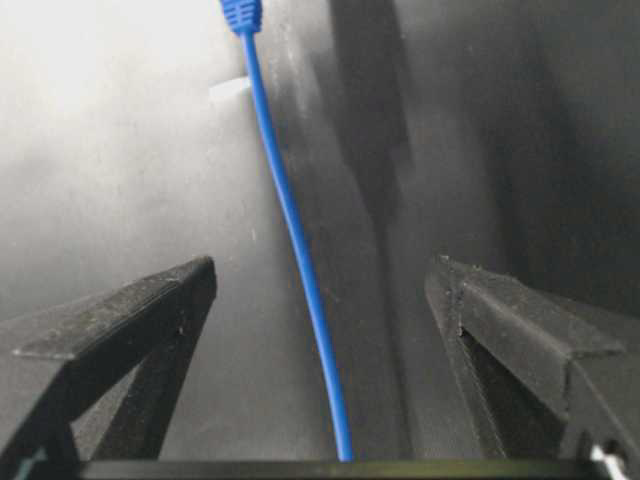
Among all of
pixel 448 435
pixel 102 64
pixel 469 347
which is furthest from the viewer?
pixel 102 64

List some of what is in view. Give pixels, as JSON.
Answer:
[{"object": "cable", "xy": [301, 260]}]

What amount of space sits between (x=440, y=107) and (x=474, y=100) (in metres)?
0.013

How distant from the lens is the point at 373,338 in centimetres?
24.0

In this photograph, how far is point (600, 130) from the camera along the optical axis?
0.784 ft

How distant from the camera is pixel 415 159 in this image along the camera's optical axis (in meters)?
0.251

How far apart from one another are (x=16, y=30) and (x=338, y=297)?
198mm

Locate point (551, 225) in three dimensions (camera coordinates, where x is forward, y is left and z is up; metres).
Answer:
(0.235, -0.085, 0.009)

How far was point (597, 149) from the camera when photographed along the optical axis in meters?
0.238

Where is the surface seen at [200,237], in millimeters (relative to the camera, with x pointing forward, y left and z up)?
(263, 47, 5)

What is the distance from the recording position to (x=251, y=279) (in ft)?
0.836

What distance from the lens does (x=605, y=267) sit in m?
0.229

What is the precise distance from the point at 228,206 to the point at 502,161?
0.355 ft

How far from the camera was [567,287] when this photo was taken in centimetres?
23.0

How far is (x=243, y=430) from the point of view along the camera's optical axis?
0.244 meters

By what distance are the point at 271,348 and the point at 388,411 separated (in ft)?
0.163

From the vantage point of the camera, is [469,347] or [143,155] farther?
[143,155]

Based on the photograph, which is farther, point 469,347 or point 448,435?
point 448,435
